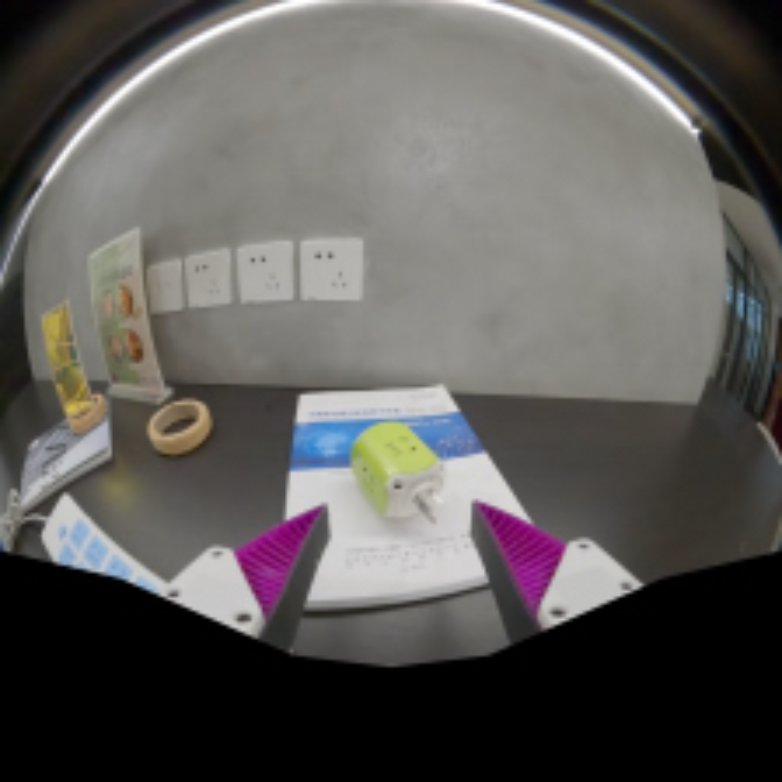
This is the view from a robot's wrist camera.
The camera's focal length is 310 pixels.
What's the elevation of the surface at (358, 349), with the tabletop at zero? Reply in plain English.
The surface at (358, 349) is 68 mm above the tabletop.
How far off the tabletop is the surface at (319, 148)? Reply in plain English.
Relative to the tabletop, the height of the surface at (319, 148) is 372 mm.
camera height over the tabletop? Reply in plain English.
The camera is 239 mm above the tabletop.
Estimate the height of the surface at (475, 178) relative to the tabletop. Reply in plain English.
Measured up from the tabletop, the surface at (475, 178) is at 331 mm.
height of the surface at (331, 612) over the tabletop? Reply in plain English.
Relative to the tabletop, the height of the surface at (331, 612) is 0 mm.
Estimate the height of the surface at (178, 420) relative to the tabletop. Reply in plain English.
Measured up from the tabletop, the surface at (178, 420) is at 0 mm.
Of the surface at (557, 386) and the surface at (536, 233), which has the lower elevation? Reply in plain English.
The one that's lower is the surface at (557, 386).
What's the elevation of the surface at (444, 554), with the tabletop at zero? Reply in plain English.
Relative to the tabletop, the height of the surface at (444, 554) is 20 mm.
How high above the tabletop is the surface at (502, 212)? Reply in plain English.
Relative to the tabletop, the height of the surface at (502, 212) is 287 mm.
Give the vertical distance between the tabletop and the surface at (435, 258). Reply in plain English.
The surface at (435, 258) is 208 mm above the tabletop.
